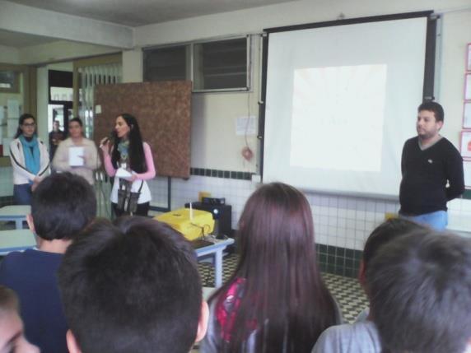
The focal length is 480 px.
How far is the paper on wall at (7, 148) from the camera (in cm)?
770.3
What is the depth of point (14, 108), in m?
7.805
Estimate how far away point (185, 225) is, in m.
2.945
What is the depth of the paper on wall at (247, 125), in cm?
508.6
